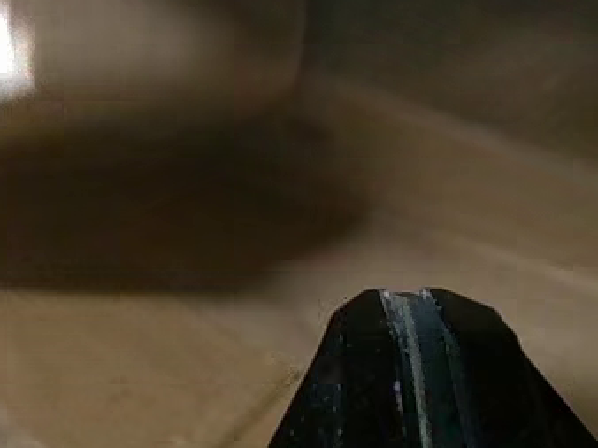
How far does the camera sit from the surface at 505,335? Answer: 3.1 in.
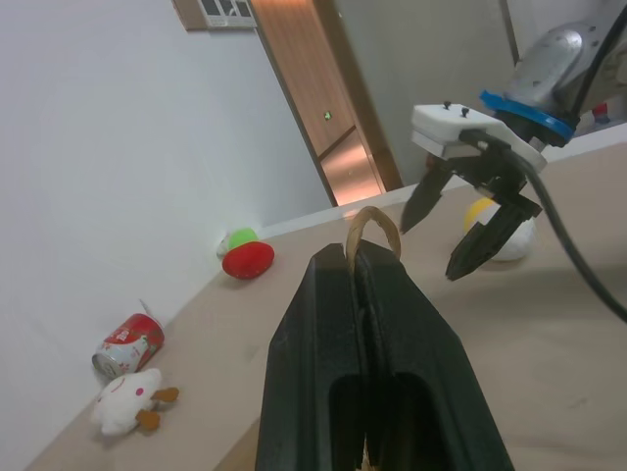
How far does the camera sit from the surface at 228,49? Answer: 39.4 in.
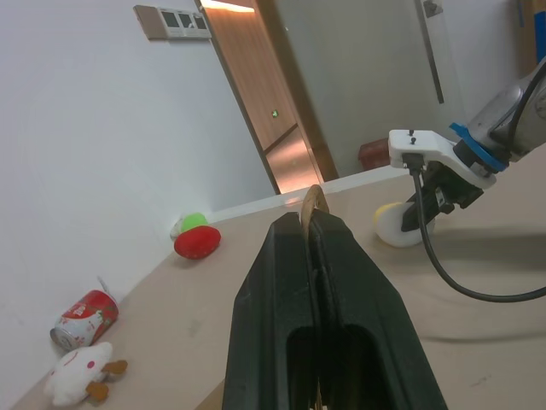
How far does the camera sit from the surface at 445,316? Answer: 12.1 in.
